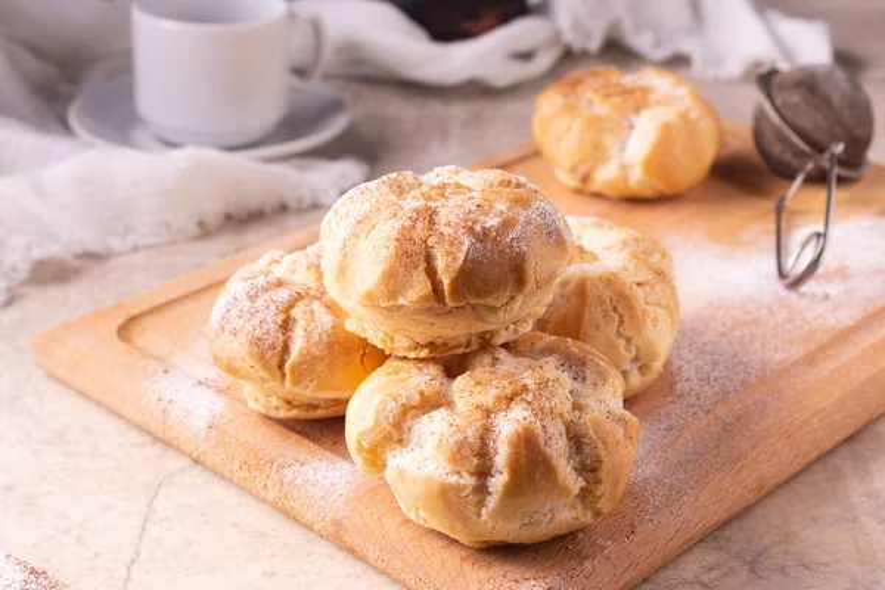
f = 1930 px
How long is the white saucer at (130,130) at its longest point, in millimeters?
Approximately 109 mm.
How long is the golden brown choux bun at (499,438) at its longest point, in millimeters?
Approximately 77 mm.
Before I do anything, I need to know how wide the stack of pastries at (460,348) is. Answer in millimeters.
Approximately 117 mm.
